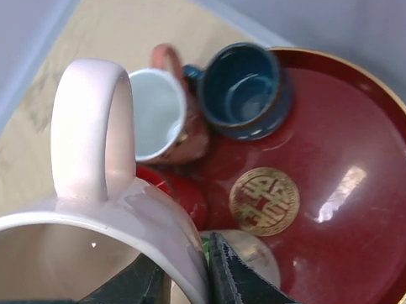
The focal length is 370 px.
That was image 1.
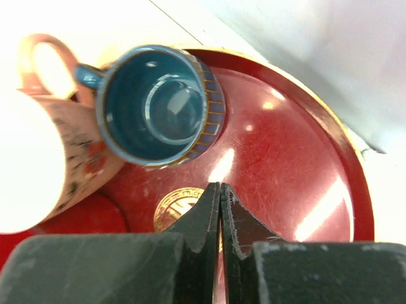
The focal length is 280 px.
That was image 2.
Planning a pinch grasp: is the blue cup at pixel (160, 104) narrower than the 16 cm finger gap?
Yep
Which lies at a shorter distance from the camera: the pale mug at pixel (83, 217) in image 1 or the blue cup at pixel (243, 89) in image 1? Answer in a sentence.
The pale mug is closer to the camera.
